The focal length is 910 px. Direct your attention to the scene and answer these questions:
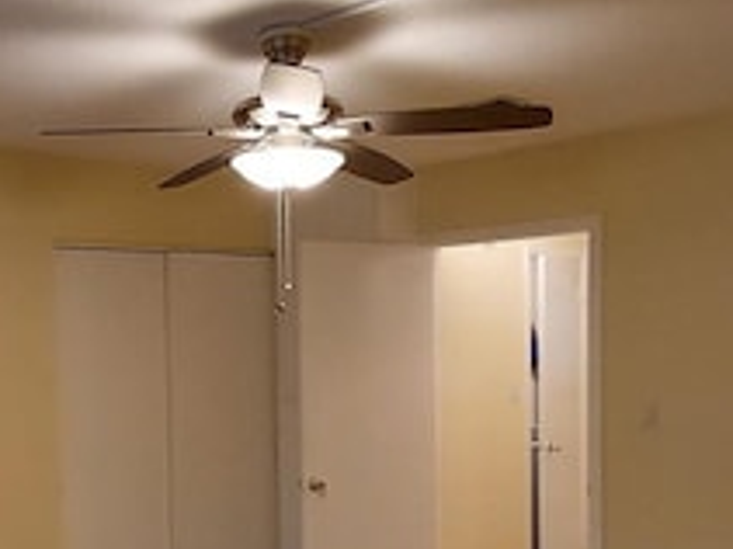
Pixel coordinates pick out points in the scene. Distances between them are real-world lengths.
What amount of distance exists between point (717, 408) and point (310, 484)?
1566 mm

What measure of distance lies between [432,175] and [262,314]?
3.48 feet

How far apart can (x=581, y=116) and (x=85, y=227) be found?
1.98m

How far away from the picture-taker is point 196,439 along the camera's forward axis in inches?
168

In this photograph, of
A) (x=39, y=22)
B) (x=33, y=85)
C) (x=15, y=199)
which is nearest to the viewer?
(x=39, y=22)

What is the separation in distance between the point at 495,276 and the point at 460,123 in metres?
2.81

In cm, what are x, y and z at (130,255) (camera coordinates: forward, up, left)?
(405, 9, 110)

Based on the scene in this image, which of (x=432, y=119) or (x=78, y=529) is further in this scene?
(x=78, y=529)

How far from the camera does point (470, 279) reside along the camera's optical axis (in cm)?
482

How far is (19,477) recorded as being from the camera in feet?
11.4

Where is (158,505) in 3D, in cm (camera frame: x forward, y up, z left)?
(408, -109, 99)

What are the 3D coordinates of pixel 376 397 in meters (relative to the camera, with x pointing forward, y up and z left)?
(4.20, -0.57, -0.01)

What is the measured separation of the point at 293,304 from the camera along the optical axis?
162 inches

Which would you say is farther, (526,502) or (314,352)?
(526,502)

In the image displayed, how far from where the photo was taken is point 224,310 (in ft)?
14.6

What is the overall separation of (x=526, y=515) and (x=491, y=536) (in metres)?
0.36

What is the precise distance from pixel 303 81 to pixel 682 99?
1.76 m

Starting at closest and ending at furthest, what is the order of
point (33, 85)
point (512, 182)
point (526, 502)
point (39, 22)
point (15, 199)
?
point (39, 22)
point (33, 85)
point (15, 199)
point (512, 182)
point (526, 502)

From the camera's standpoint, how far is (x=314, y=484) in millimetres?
3927

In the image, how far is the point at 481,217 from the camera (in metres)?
4.28

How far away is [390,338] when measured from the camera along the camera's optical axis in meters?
4.29

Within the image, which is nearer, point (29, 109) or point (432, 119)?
point (432, 119)

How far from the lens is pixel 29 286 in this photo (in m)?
3.55
